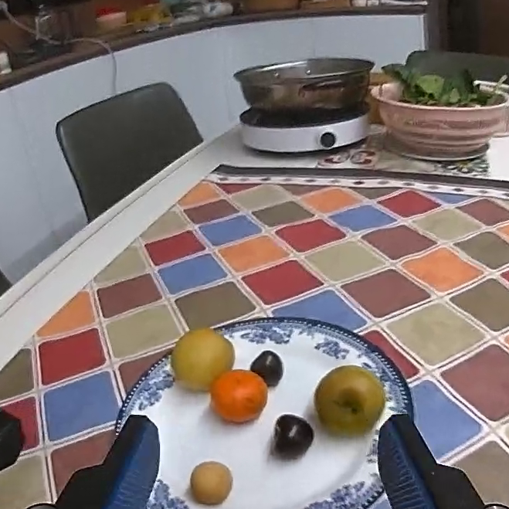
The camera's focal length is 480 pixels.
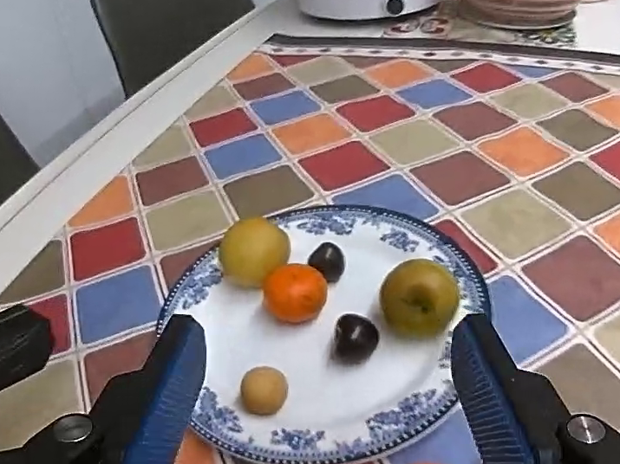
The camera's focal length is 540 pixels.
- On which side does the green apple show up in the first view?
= right
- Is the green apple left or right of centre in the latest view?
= right
